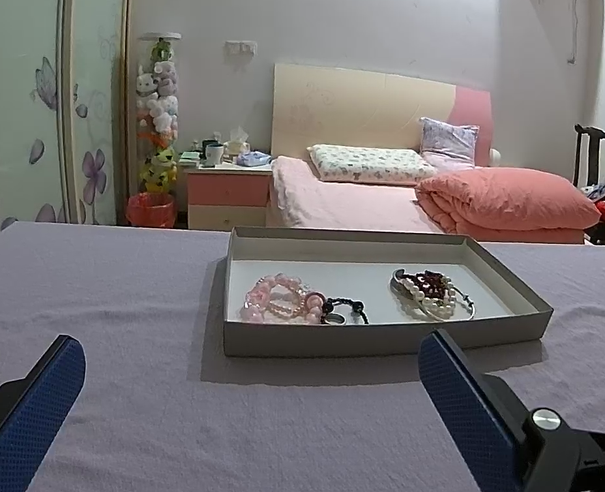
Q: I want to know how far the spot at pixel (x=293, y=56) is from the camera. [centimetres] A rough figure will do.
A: Its depth is about 217 centimeters.
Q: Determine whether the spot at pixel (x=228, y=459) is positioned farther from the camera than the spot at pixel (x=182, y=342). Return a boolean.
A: false
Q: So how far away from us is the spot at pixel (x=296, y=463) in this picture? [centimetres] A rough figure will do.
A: It's 23 centimeters away.
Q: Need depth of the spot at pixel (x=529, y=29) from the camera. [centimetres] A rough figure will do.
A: The spot at pixel (x=529, y=29) sits about 228 centimeters away.
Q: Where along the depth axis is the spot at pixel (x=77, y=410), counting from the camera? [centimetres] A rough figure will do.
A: Looks like 23 centimeters.
